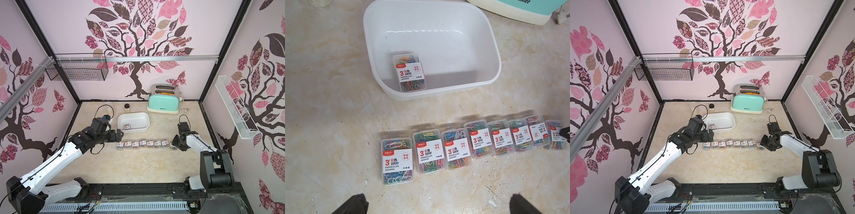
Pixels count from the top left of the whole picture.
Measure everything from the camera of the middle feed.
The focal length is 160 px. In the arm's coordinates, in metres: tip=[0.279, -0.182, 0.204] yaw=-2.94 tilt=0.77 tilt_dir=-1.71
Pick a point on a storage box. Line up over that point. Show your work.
Storage box: at (486, 55)
Spot straight below the gripper: (402, 177)
Gap right in the picture ≈ 0.166 m
Gap up in the picture ≈ 0.226 m
Picture right, in the arm's axes = (cos(yaw), sin(yaw)) = (cos(-2.94), sin(-2.94)) = (-0.980, -0.200)
Picture up, in the arm's axes = (-sin(yaw), cos(yaw)) = (0.200, -0.980)
Move = gap right × picture right + gap up × picture up = 0.166 × (-0.980, -0.200) + 0.226 × (0.200, -0.980) = (-0.117, -0.255) m
Target = tip + move = (0.279, -0.182) + (-0.117, -0.255) = (0.162, -0.437) m
Distance to move = √((-0.117)² + (-0.255)²) = 0.281 m
Lined up before moving (within 0.02 m)? 0.281 ≥ 0.02, so no
